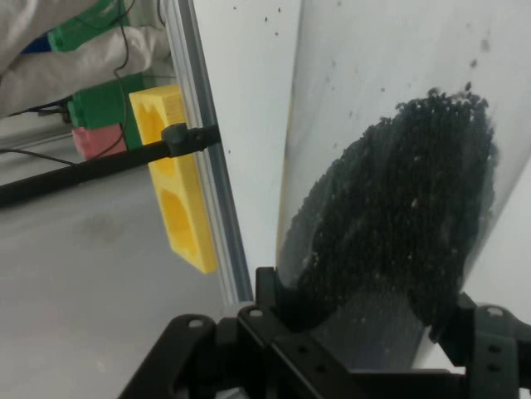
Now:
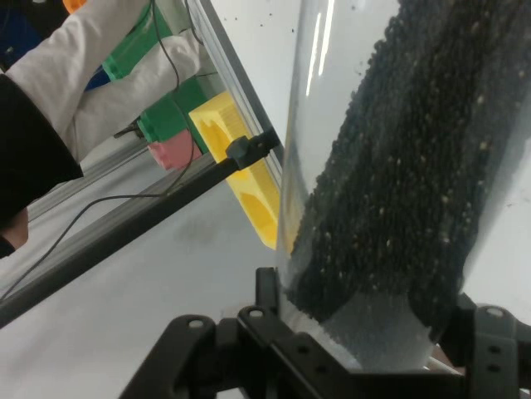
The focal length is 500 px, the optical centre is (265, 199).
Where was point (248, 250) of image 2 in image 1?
[151, 257]
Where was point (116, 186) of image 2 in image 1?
[25, 163]
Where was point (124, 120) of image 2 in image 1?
[55, 94]
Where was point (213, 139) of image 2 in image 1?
[148, 126]
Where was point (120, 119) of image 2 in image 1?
[51, 91]
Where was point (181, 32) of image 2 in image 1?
[140, 26]
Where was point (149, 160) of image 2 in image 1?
[69, 147]
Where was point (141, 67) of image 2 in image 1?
[89, 47]
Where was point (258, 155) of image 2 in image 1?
[194, 147]
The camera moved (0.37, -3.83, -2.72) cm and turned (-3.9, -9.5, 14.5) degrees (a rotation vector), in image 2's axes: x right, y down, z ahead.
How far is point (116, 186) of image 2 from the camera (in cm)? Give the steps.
Same point in image 1: (25, 163)
Lens distortion: small
With the camera's turn undone = (25, 163) rotated by (3.9, 9.5, -14.5) degrees = (114, 180)
Disparity in y = 180 - 186 = -6 px, too small to triangulate
Depth by eye ~ 279.2 cm
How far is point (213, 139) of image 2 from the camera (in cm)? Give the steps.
Same point in image 1: (148, 126)
Lens distortion: small
With the camera's turn undone = (148, 126) rotated by (3.9, 9.5, -14.5) degrees = (213, 115)
Disparity in y = 115 - 139 = -24 px
Pixels from centre = 115 - 199 = -84 px
Depth = (focal length * move down - pixels from centre * move ahead) / disparity = (500 * (-3.83) - (-84) * (-2.72)) / (-24) = (-1915 - 228.48) / (-24) = -2143.48 / (-24) = 89.3 cm
